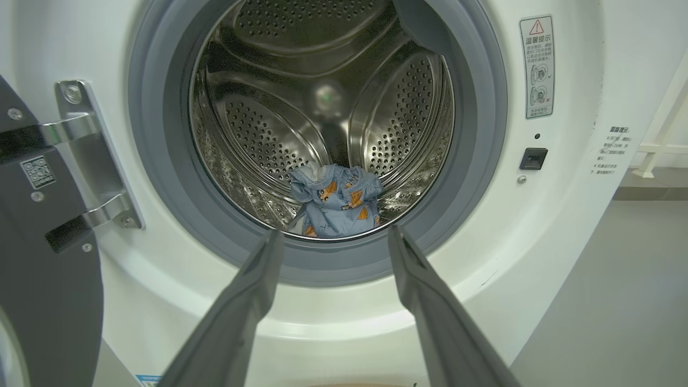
(1) From where this photo was taken, how far away is the point at 622,102? I need it in millimeters. Say it as you would aloud.
Solution: One hundred ninety-seven millimetres.
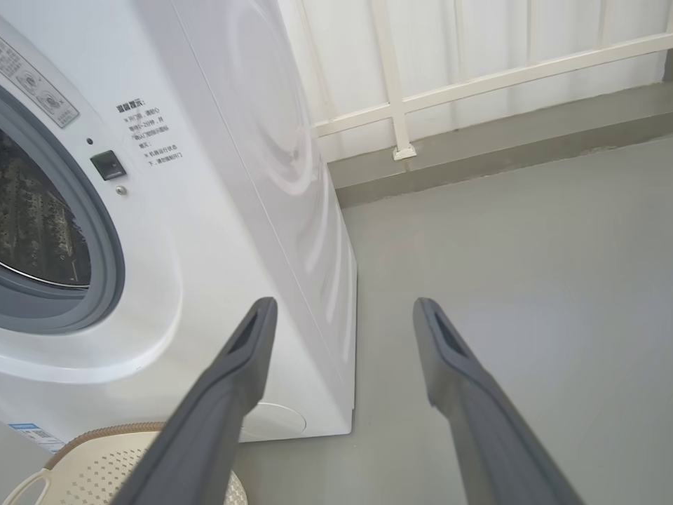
(2) From where this photo was taken, how far away is the glare-streaked side panel at 285,176? I need it in millimeters. Say it as you would aloud.
Solution: Four hundred millimetres.
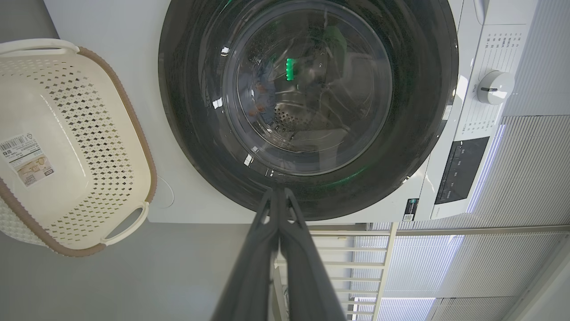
(3) From where this photo was taken, how far away is the white dial at 494,87? I need it in millimeters. Say it as you would aloud.
Solution: Three hundred twenty-three millimetres.
